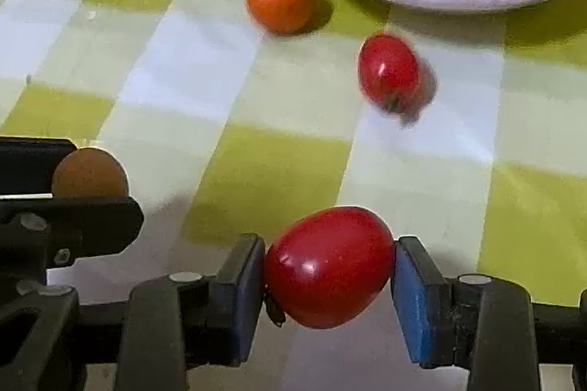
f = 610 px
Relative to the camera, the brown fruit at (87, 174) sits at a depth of 17.5 cm.
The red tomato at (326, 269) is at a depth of 13.2 cm.
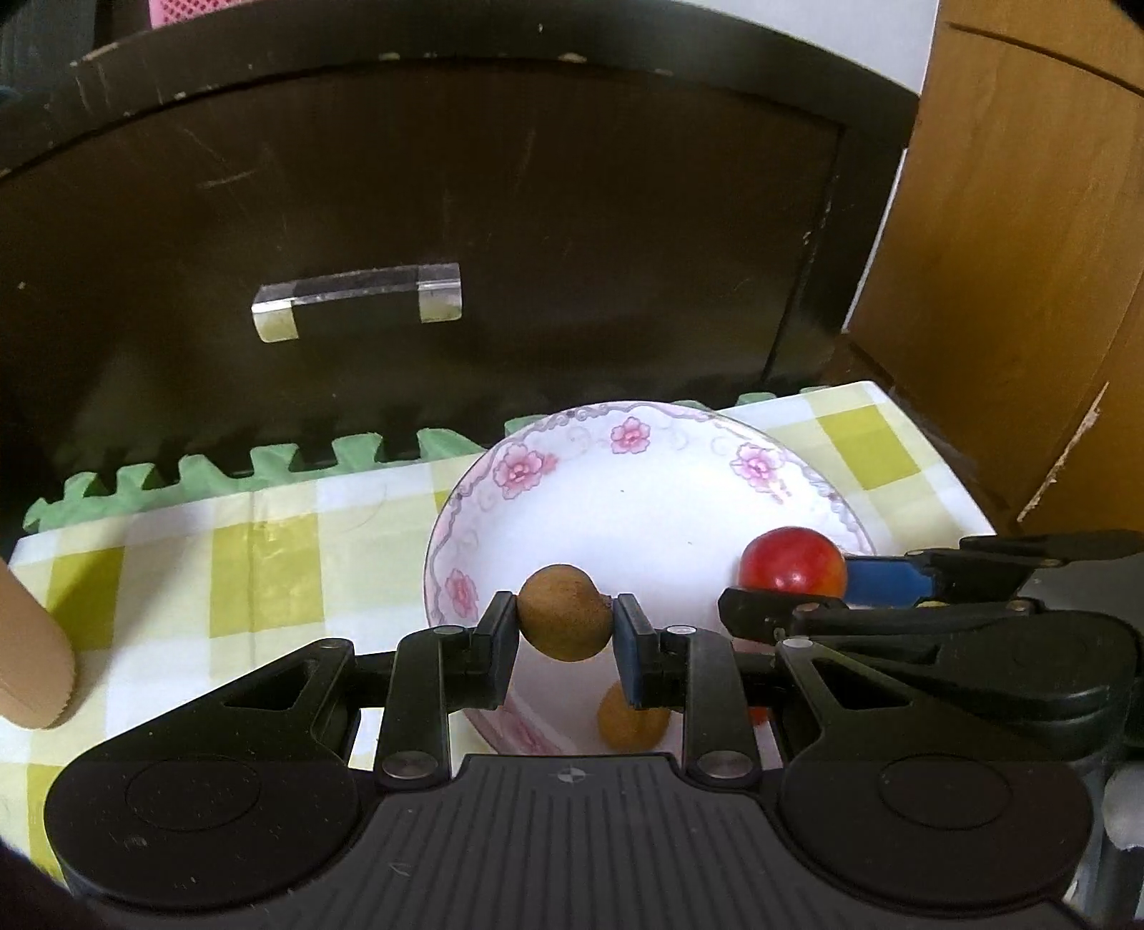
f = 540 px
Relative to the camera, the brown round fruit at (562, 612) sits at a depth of 14.1 cm.
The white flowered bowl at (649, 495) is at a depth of 24.6 cm.
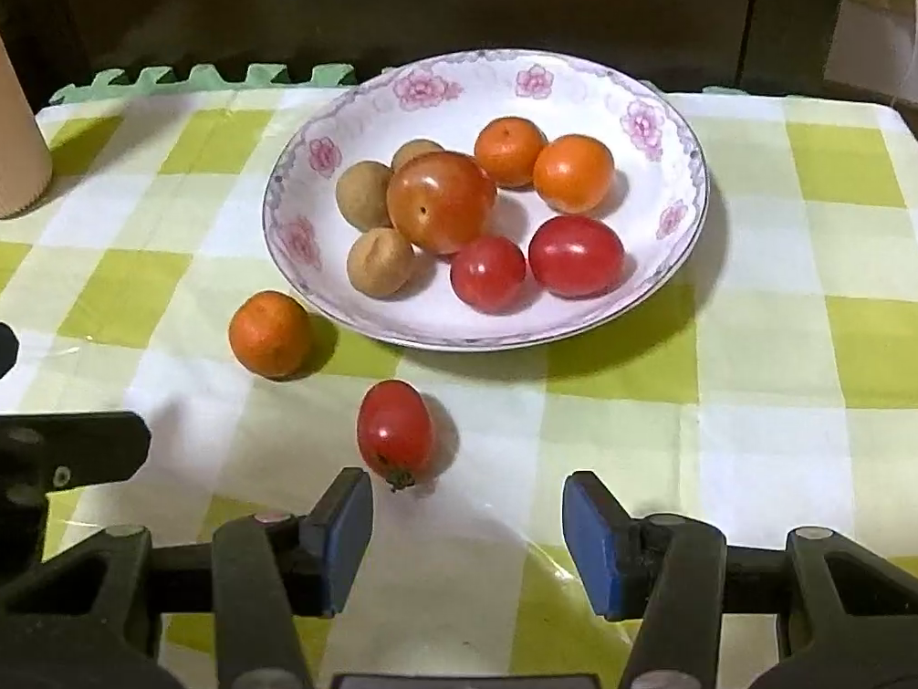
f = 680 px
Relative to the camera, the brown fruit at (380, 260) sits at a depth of 25.2 cm.
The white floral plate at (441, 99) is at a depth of 32.8 cm.
